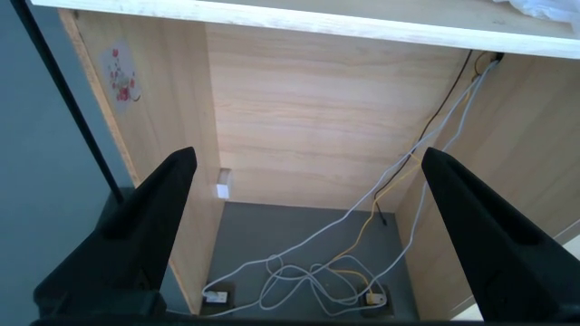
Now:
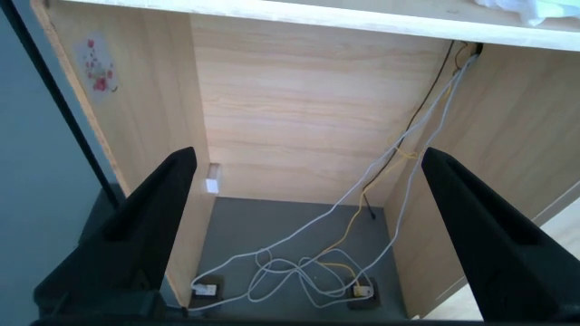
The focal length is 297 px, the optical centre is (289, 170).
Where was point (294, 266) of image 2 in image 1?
[305, 273]
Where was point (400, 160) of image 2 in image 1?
[414, 166]
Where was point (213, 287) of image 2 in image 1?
[224, 294]
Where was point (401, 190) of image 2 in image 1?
[415, 196]
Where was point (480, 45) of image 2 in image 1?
[500, 52]
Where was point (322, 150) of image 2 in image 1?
[334, 156]
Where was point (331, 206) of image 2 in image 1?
[344, 212]
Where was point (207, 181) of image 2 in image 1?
[218, 186]
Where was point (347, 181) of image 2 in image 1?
[359, 187]
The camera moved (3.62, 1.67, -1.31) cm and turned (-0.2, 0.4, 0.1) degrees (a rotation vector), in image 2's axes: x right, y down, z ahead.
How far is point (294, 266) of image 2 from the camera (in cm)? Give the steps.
In image 1: (305, 273)
Lens distortion: small
Corrected for the turn = (305, 273) rotated by (0.2, -0.4, -0.1) degrees = (303, 272)
Parallax in x = 303 - 294 = 9 px, too small to triangulate
Depth by eye ~ 111.9 cm
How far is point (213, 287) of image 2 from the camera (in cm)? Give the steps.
In image 1: (224, 294)
Lens distortion: small
Corrected for the turn = (224, 294) rotated by (0.2, -0.4, -0.1) degrees = (222, 293)
Parallax in x = 222 - 213 = 9 px, too small to triangulate
Depth by eye ~ 104.1 cm
